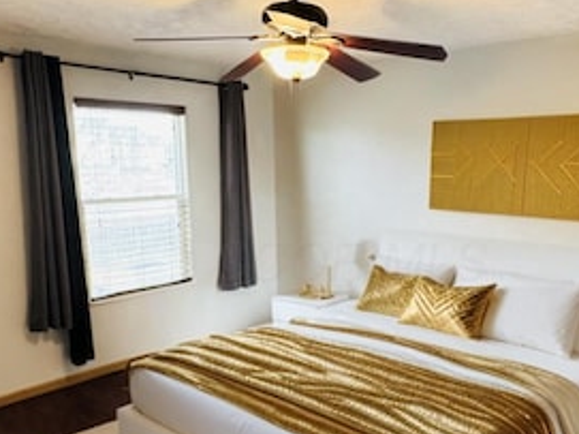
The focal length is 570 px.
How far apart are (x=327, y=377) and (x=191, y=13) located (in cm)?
204

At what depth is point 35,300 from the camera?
394 cm

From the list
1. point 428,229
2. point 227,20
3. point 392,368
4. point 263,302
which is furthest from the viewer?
point 263,302

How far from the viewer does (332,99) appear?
4.79 meters

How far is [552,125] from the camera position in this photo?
136 inches

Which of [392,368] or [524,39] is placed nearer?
[392,368]

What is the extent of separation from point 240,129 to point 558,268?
2.74 meters

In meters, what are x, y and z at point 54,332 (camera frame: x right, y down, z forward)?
(-1.59, 0.82, 4.12)

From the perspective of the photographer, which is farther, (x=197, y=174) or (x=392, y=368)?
(x=197, y=174)

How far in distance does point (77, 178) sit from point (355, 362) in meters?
2.42

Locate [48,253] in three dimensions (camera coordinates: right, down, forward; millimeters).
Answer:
(-1528, 256, 3892)

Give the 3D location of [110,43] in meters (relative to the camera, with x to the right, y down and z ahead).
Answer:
(-1.17, -1.14, 4.11)

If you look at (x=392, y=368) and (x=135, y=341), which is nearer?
(x=392, y=368)

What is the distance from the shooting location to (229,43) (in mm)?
4039

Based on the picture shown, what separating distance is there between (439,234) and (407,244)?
0.26 meters

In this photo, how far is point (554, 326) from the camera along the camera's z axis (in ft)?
9.78

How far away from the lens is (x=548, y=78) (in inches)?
137

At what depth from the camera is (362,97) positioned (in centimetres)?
455

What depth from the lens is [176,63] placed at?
4.58 m

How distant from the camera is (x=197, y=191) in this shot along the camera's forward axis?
188 inches

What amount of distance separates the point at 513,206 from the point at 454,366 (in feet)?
4.58

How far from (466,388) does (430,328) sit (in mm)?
907

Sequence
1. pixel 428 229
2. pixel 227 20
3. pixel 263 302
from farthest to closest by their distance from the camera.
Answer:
pixel 263 302
pixel 428 229
pixel 227 20
